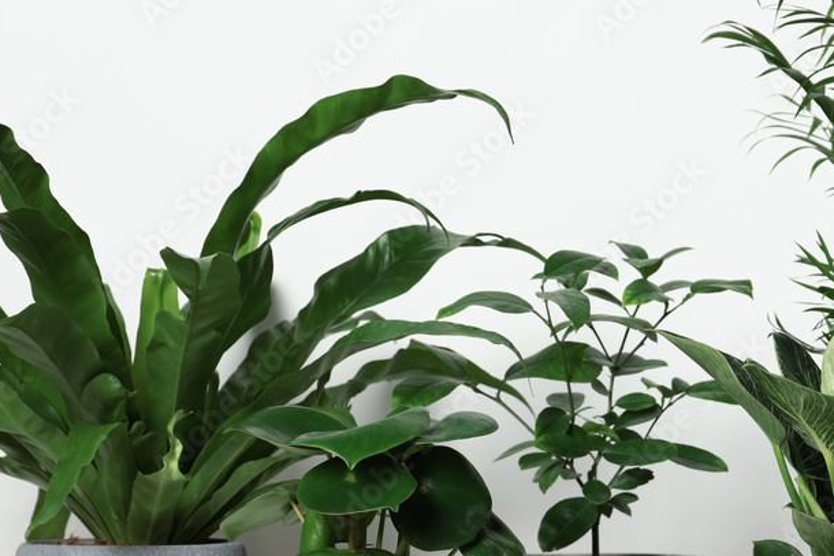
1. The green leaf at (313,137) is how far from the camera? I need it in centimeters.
96.0
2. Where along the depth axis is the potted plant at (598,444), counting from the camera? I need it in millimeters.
967
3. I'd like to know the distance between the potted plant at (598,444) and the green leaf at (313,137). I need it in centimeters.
26.1
